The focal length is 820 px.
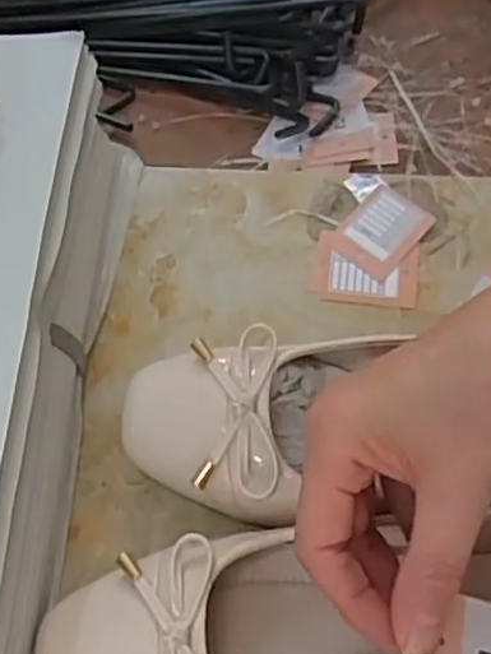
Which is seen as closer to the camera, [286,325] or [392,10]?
[286,325]

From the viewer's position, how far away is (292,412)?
0.373 m

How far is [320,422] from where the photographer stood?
0.285 metres

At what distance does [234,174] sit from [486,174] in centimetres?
14.2

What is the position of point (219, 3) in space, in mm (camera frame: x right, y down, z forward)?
(-16, -201, 494)

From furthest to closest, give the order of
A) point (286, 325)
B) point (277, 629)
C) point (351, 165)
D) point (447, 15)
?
point (447, 15), point (351, 165), point (286, 325), point (277, 629)

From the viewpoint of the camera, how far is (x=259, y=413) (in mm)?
346

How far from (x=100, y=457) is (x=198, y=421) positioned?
0.210 ft

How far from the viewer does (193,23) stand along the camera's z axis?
494 millimetres

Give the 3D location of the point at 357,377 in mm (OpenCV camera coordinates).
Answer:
(39, 18, 290)

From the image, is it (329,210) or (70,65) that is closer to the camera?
(70,65)

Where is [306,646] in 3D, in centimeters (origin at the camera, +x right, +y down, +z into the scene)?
(2.5, 13.0, 34.4)

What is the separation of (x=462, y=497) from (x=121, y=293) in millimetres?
222

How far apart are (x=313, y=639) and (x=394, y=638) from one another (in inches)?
2.94

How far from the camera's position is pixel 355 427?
28.1cm

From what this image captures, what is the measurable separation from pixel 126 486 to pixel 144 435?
35 mm

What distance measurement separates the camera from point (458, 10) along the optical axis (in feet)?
1.698

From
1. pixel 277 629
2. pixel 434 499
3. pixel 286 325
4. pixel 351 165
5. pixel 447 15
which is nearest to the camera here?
pixel 434 499

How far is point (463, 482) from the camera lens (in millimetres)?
273

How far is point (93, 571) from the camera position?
14.90 inches

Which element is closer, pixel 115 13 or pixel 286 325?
pixel 286 325

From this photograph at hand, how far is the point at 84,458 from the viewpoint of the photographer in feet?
1.296

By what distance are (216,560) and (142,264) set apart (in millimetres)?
173
